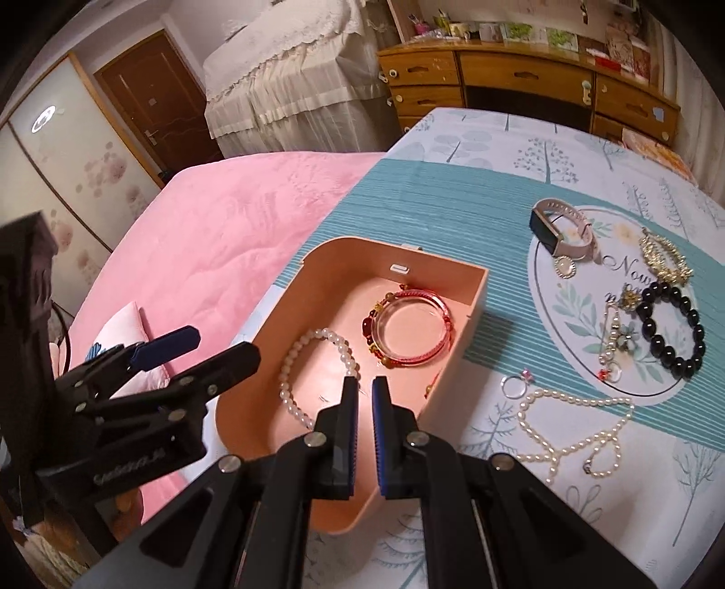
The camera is 185 mm above the tabletop.
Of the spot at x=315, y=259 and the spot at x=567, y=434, the spot at x=315, y=259 is higher.
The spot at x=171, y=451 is 119 mm above the tabletop.
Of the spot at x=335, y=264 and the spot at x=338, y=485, the spot at x=338, y=485 is higher.
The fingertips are 61 mm off the tabletop.
